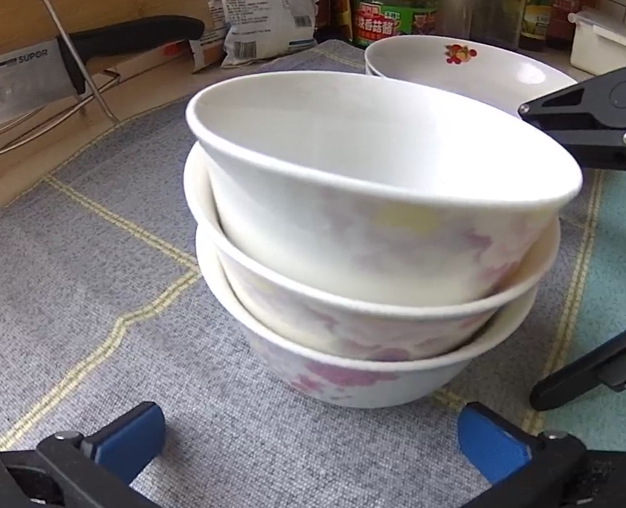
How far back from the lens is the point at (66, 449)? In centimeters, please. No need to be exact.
It's 8 cm away.
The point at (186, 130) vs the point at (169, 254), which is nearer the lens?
The point at (169, 254) is closer to the camera.
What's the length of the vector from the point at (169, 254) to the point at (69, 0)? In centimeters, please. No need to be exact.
approx 23 cm
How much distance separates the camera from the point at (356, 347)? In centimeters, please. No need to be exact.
Its depth is about 10 cm.
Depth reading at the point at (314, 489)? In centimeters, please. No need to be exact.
Estimated at 13 cm.
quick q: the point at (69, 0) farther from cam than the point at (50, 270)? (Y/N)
Y
